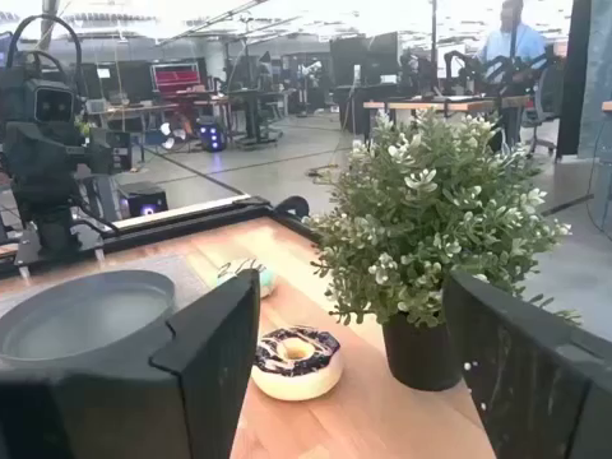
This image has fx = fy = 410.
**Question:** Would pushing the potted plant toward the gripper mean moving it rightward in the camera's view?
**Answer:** no

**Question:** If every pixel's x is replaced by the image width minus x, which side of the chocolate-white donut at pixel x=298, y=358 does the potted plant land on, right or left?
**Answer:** left

